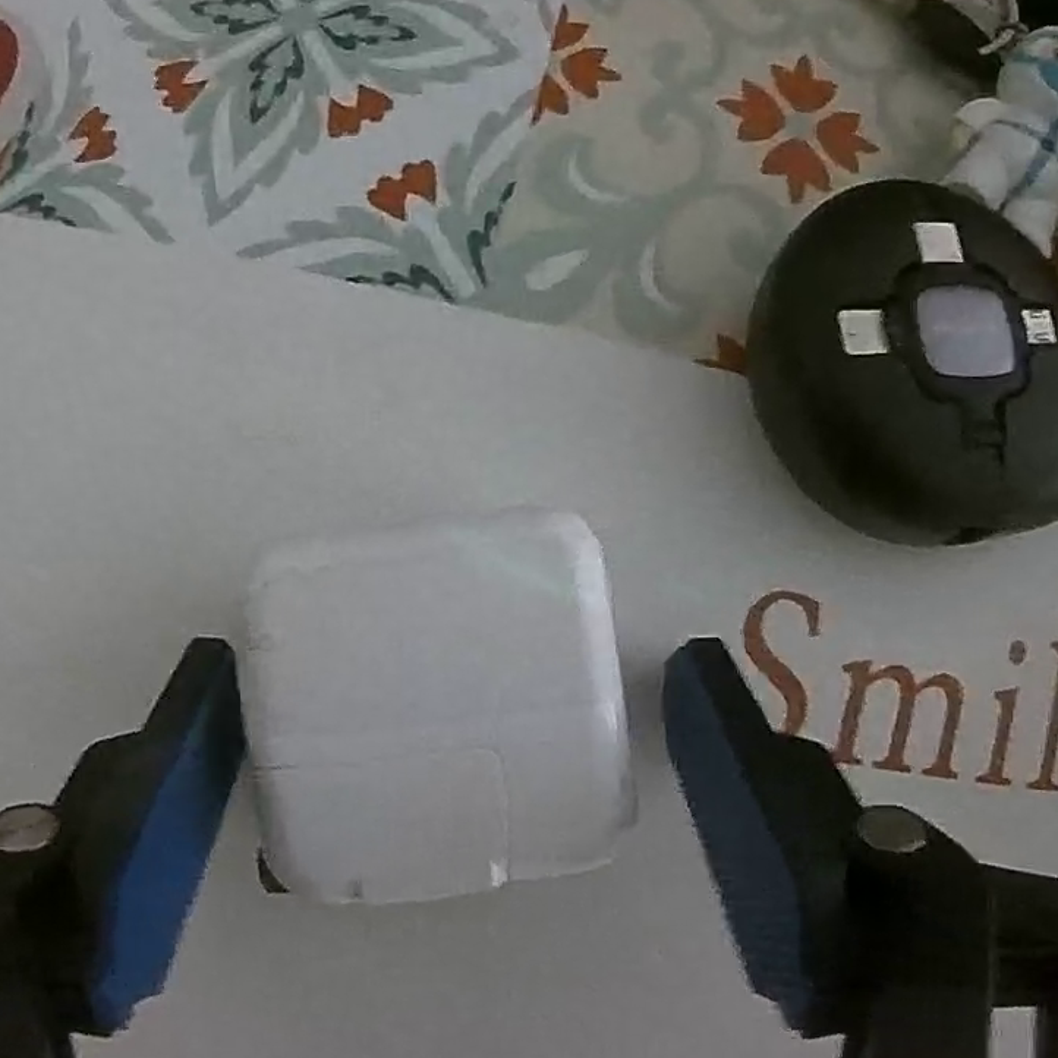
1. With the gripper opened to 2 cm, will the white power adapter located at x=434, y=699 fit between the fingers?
no
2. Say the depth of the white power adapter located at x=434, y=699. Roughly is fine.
That's 10 cm.
